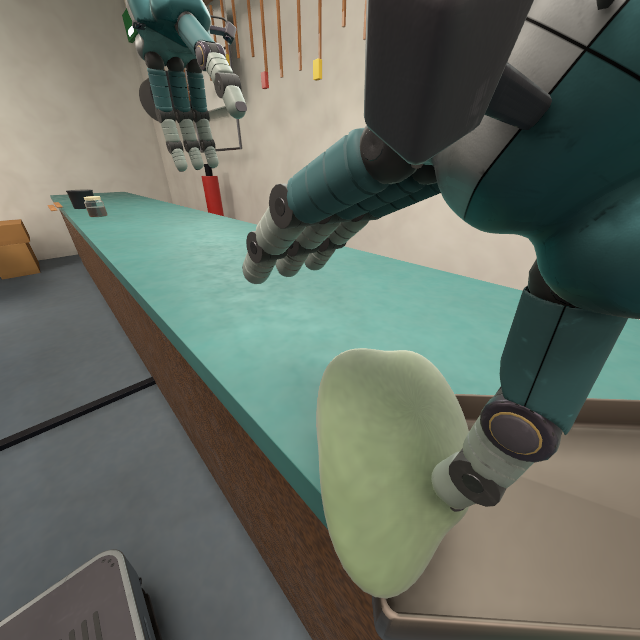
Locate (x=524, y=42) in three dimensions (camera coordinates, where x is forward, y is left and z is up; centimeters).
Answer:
(7.1, -5.2, 7.1)

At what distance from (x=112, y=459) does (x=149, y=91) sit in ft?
12.20

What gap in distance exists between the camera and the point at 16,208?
12.244ft

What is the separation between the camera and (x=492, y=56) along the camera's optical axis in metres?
0.04

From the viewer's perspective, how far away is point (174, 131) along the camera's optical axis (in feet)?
1.89

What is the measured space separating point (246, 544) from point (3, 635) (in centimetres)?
59.5

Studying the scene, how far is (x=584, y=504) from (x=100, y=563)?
1066 millimetres

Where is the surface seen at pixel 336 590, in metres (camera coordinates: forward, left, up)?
(0.490, -0.029, -0.478)

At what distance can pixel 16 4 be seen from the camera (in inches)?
125.58

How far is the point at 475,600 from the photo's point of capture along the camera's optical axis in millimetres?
228

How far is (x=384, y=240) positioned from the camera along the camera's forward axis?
200.8cm

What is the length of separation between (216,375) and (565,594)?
477 millimetres

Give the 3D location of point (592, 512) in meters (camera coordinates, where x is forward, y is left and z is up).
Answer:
(0.286, -0.280, -0.198)

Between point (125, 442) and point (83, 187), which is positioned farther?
point (83, 187)

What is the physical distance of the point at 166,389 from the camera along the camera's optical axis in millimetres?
1419

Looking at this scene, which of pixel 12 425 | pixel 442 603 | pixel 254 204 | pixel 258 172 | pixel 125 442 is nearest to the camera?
pixel 442 603

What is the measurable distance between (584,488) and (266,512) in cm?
64.1

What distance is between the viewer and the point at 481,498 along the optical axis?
0.573 ft

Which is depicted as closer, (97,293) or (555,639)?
(555,639)

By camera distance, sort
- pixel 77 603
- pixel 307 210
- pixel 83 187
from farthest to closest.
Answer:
pixel 83 187
pixel 77 603
pixel 307 210

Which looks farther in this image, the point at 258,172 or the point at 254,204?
the point at 254,204

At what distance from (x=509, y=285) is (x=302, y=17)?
223.7cm

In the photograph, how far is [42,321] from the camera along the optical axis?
8.047ft
